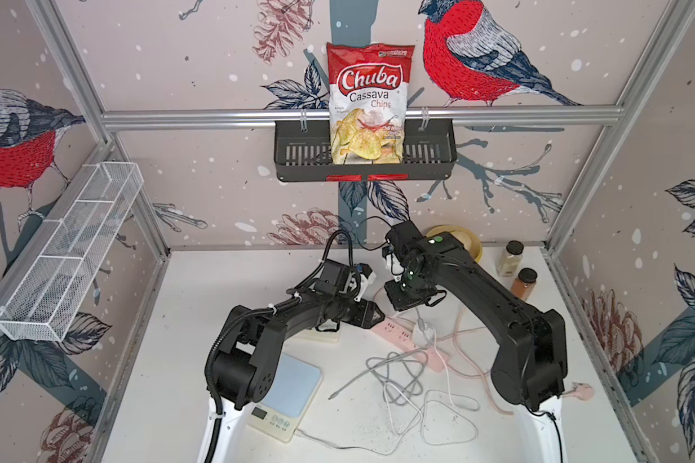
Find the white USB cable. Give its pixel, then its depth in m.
(395, 452), 0.853 m
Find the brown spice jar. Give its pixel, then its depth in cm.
(523, 286), 103.5 cm
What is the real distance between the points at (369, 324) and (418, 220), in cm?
43.2
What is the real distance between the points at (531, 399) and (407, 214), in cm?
73.8
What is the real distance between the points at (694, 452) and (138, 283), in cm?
136.1
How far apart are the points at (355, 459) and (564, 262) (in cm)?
88.2
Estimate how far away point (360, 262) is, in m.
0.986
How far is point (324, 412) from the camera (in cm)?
90.5
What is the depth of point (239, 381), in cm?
60.1
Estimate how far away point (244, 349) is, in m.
0.652
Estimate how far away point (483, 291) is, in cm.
62.9
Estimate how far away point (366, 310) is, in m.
0.938
